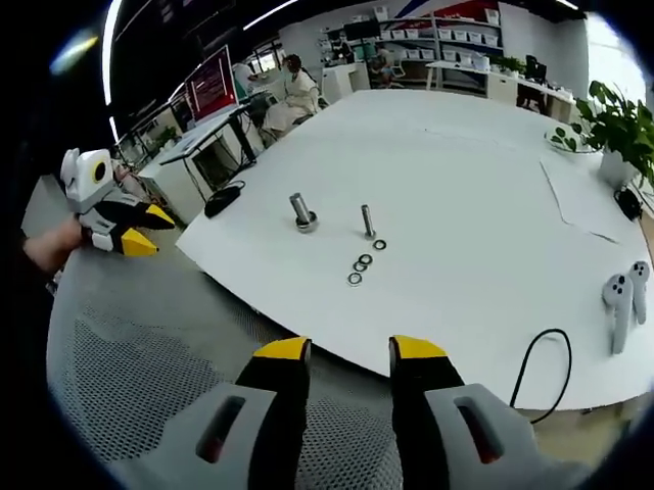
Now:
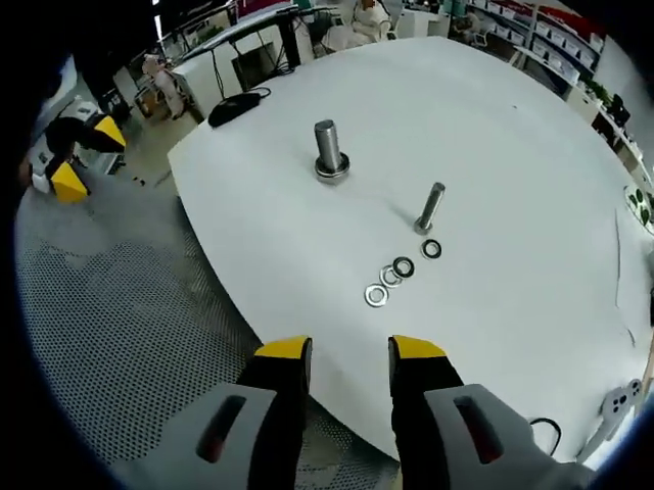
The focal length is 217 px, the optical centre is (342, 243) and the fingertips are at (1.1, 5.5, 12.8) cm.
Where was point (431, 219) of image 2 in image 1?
[372, 228]
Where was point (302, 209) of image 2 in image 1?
[295, 251]
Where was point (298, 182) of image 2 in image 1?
[286, 236]
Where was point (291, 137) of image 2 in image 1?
[271, 210]
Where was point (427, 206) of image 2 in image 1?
[365, 222]
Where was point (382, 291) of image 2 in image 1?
[357, 276]
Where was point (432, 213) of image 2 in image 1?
[370, 225]
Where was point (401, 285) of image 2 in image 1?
[367, 269]
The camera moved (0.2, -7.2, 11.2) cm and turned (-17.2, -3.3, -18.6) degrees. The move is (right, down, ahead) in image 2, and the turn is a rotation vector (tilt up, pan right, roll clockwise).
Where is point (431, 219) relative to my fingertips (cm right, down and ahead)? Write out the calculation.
Match in image 1: (372, 228)
Lens distortion: small
With the camera's turn undone = (372, 228) rotated by (17.2, 3.3, 18.6) degrees = (401, 173)
Parallax in y = 173 − 219 = -46 px
Pixels from centre = 173 − 243 = -70 px
Depth = (focal length × move down − pixels from centre × move ahead) ÷ parallax = (217 × (-7.2) − (-70) × 11.2) ÷ (-46) = (-1562.4 − (-784)) ÷ (-46) = -778.4 ÷ (-46) = 16.9 cm
Right of the camera ≈ 7.4 cm
Down from the camera ≈ -2.0 cm
Offset = (right, down, depth) − fingertips = (7.4, -2.0, 16.9) − (1.1, 5.5, 12.8) = (6.3, -7.5, 4.1) cm
Between the fingers? no
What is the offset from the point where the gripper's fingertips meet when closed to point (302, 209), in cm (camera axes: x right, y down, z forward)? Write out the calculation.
Match in image 1: (295, 251)
Lens distortion: small
With the camera's turn undone = (295, 251) rotated by (17.2, 3.3, 18.6) degrees = (317, 172)
Parallax in y = 172 − 209 = -37 px
Pixels from centre = 172 − 243 = -71 px
Depth = (focal length × move down − pixels from centre × move ahead) ÷ parallax = (217 × (-7.2) − (-71) × 11.2) ÷ (-37) = (-1562.4 − (-795.2)) ÷ (-37) = -767.2 ÷ (-37) = 20.7 cm
Right of the camera = (x − centre x) × depth ÷ focal length = (302 − 342) × 20.7 ÷ 217 = -3.8 cm
Down from the camera = (y − centre y) × depth ÷ focal length = (209 − 243) × 20.7 ÷ 217 = -3.2 cm
Offset = (right, down, depth) − fingertips = (-3.8, -3.2, 20.7) − (1.1, 5.5, 12.8) = (-4.9, -8.7, 7.9) cm
Between the fingers? no
